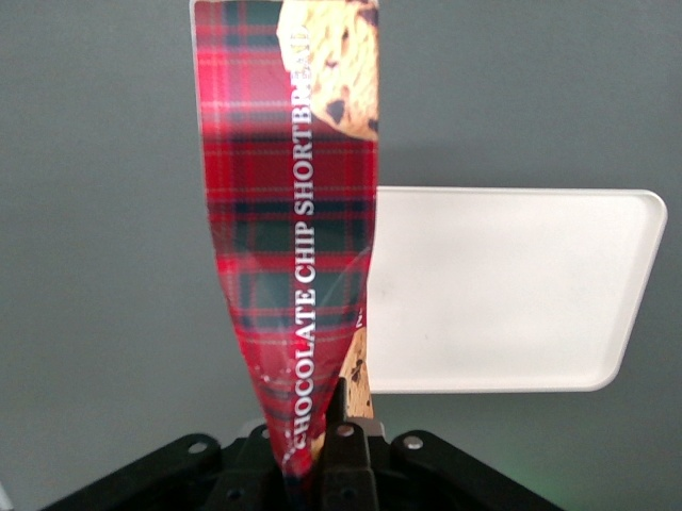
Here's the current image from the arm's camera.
Q1. The surface at column 615, row 172 is how far from the tray near column 502, row 287?
A1. approximately 17.0 cm

Q2. Taking 70 cm as the threshold, is the surface at column 542, row 282 beyond it from the camera?
A2. no

Q3. Is the surface at column 504, row 372 more remote from the camera than the surface at column 537, row 16?
A3. yes

Q4. Find the distance between the box near column 293, row 214 and the camera.
A4. approximately 8.5 cm

